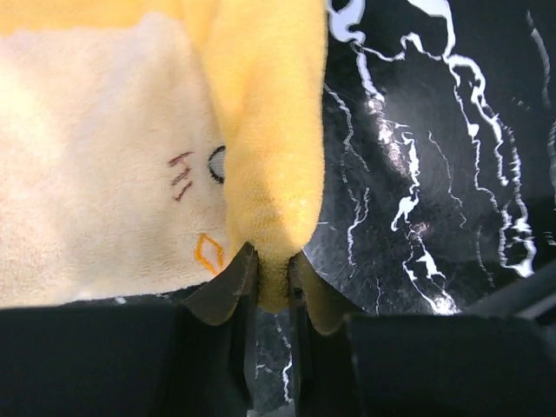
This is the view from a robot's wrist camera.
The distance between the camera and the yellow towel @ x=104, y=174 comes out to 0.151 m.
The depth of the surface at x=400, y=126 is 0.180 m.
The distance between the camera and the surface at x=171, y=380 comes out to 0.042 m.
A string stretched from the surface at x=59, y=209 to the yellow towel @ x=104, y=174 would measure 0.026 m.
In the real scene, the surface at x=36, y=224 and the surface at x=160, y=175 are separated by 0.061 m, point to point.
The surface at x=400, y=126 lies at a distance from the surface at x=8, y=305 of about 0.213 m.
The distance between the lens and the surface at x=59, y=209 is 0.150 m.
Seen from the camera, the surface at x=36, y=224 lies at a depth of 0.153 m.
